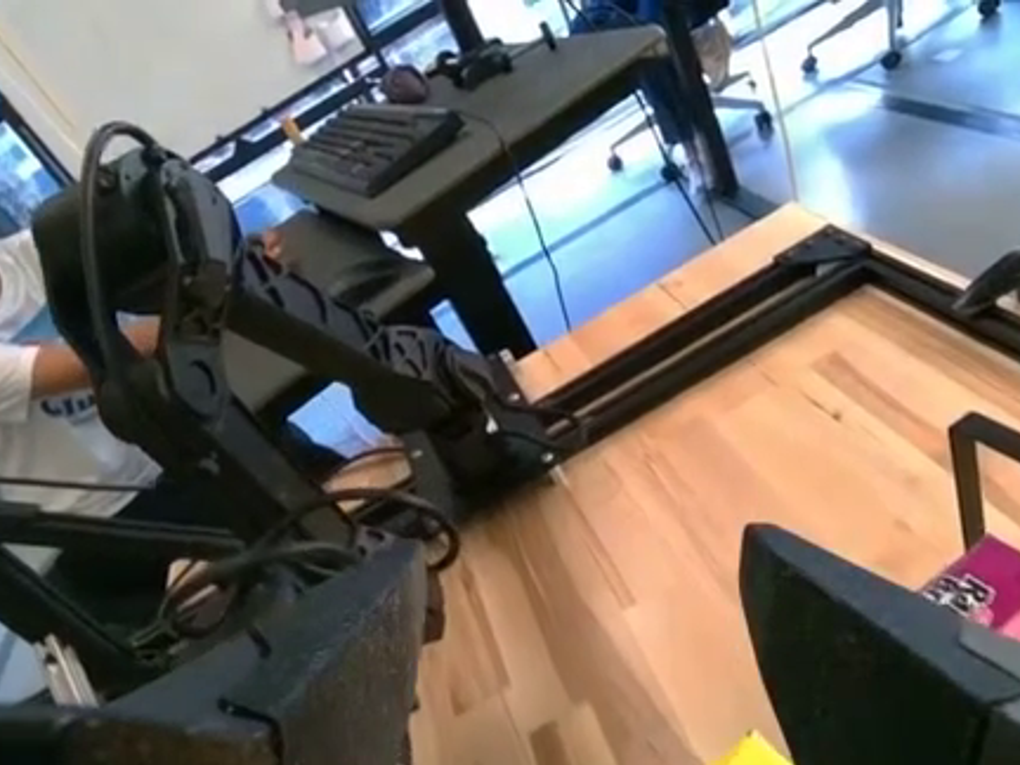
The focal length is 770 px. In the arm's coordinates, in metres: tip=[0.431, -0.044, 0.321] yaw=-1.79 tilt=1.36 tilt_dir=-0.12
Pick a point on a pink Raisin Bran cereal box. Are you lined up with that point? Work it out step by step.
Pink Raisin Bran cereal box: pixel (995, 586)
Where the gripper would land, going straight down: below the picture
Error right in the picture: about 0.084 m
Error up in the picture: about 0.091 m
Picture right, in the arm's axes = (cos(yaw), sin(yaw)) = (cos(-1.79), sin(-1.79)) = (-0.217, -0.976)
Picture up, in the arm's axes = (-sin(yaw), cos(yaw)) = (0.976, -0.217)
Move = error right * picture right + error up * picture up = 0.084 * (-0.217, -0.976) + 0.091 * (0.976, -0.217) = (0.071, -0.102) m
Goal = tip + move = (0.431, -0.044) + (0.071, -0.102) = (0.502, -0.146) m
Distance to move = sqrt(0.071^2 + (-0.102)^2) = 0.124 m
Lined up (within 0.02 m)? 0.124 >= 0.02, so no
